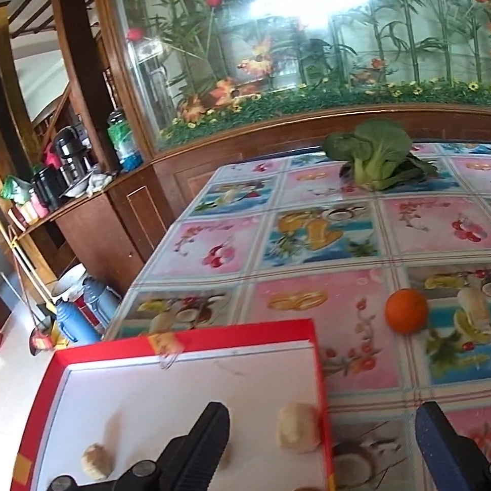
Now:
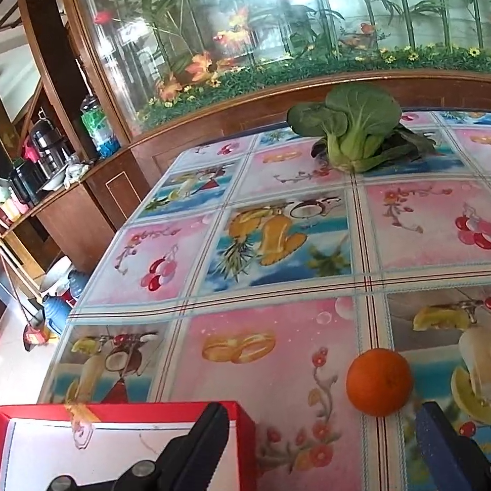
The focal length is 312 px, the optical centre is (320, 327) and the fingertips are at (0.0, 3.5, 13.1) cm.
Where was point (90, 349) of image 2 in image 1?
[158, 308]
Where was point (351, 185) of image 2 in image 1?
[373, 199]
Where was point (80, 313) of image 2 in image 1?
[144, 283]
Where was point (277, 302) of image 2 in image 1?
[326, 272]
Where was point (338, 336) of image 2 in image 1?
[373, 292]
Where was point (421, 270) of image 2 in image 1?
[429, 254]
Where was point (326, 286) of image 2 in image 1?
[362, 262]
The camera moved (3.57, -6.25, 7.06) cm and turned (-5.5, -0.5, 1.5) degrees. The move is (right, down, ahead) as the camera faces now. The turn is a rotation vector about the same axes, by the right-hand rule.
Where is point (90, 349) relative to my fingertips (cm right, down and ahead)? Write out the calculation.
Match in image 1: (158, 308)
Lens distortion: too large to triangulate
Depth ≈ 21.7 cm
Right of the camera ≈ -20.1 cm
Down from the camera ≈ 1.9 cm
From the fingertips = (right, down, depth) − fingertips = (-20.1, 1.9, 21.7) − (0.0, 3.5, 13.1) = (-20.1, -1.6, 8.6) cm
If I closed now, would that point be between the fingertips? no
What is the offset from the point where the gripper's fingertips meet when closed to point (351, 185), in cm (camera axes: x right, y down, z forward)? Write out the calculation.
Match in image 1: (373, 199)
Lens distortion: too large to triangulate
Depth ≈ 29.3 cm
Right of the camera ≈ 3.1 cm
Down from the camera ≈ -14.5 cm
From the fingertips = (right, down, depth) − fingertips = (3.1, -14.5, 29.3) − (0.0, 3.5, 13.1) = (3.1, -18.0, 16.2) cm
If I closed now, would that point be between the fingertips? no
